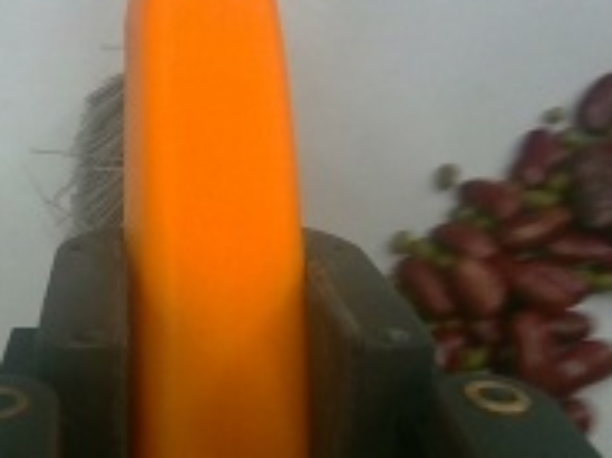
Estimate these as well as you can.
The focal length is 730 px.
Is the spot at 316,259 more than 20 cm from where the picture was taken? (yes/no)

no

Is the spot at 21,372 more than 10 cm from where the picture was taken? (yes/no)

no

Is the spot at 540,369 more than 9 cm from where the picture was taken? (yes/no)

yes

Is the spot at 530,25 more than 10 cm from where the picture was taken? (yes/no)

yes

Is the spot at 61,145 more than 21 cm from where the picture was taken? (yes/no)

no

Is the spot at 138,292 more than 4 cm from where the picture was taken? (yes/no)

yes

